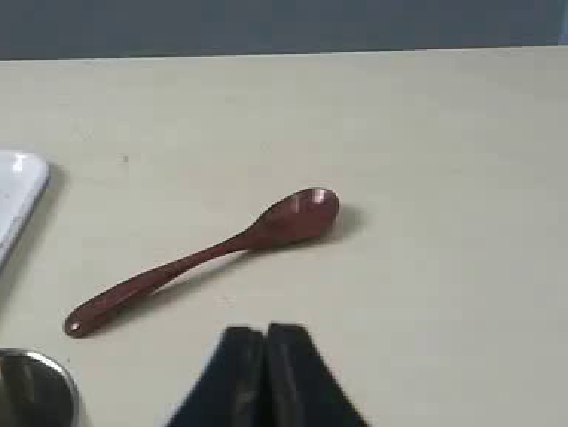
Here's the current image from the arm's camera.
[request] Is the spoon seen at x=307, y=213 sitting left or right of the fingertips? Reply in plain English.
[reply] In the photo, the spoon seen at x=307, y=213 is found to the right of the gripper.
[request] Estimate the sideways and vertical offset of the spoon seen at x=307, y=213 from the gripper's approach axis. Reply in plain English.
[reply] The in-plane displacement from the gripper axis to the spoon seen at x=307, y=213 amounts to 27 mm right and 101 mm down.
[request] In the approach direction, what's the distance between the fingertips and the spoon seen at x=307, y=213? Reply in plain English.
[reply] Ignoring sideways offset, the spoon seen at x=307, y=213 is ahead of the fingertips along the approach axis by 311 mm.
